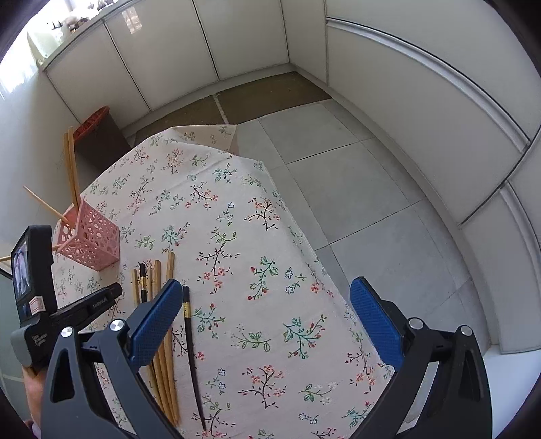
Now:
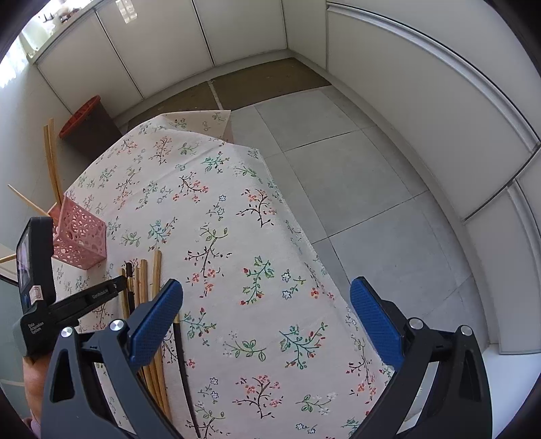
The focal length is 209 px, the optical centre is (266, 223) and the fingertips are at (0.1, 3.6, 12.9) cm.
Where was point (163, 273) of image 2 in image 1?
[176, 272]
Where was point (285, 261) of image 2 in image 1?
[288, 260]
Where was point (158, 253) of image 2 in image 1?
[171, 255]
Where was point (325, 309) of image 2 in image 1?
[325, 304]
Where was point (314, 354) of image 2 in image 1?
[315, 344]
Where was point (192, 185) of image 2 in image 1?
[203, 194]
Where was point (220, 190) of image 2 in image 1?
[229, 198]
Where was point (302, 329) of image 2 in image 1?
[304, 321]
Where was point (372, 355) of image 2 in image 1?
[371, 349]
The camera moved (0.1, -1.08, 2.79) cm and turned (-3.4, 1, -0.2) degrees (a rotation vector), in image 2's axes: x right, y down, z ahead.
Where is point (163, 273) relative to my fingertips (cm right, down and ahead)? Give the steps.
Same point in image 1: (176, 272)
Lens distortion: noticeable, but triangulation still works here
Corrected for the turn = (176, 272) rotated by (3.4, -1, 0.2) degrees = (173, 259)
Disparity in y = 259 - 273 = -14 px
Pixels from centre = 259 - 223 = 36 px
Depth = (focal length · move down - pixels from centre · move ahead) / disparity = (209 · (-1.08) - 36 · 2.79) / (-14) = (-225.72 - 100.44) / (-14) = -326.16 / (-14) = 23.3 cm
Right of the camera ≈ -12.9 cm
Down from the camera ≈ 6.2 cm
Offset = (right, down, depth) - fingertips = (-12.9, 6.2, 23.3) - (0.1, 3.6, 12.9) = (-13.0, 2.6, 10.4) cm
Between the fingers? no
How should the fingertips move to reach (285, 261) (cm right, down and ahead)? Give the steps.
Same point in image 1: (288, 260)
Lens distortion: small
Corrected for the turn = (288, 260) rotated by (3.4, -1, 0.2) degrees = (284, 247)
Disparity in y = 247 - 261 = -14 px
Pixels from centre = 247 - 223 = 24 px
Depth = (focal length · move down - pixels from centre · move ahead) / disparity = (209 · (-1.08) - 24 · 2.79) / (-14) = (-225.72 - 66.96) / (-14) = -292.68 / (-14) = 20.9 cm
Right of the camera = (x - centre x) · depth / focal length = (285 - 266) · 20.9 / 209 = 1.9 cm
Down from the camera = (y - centre y) · depth / focal length = (261 - 223) · 20.9 / 209 = 3.8 cm
Offset = (right, down, depth) - fingertips = (1.9, 3.8, 20.9) - (0.1, 3.6, 12.9) = (1.8, 0.2, 8.0) cm
Between the fingers? no
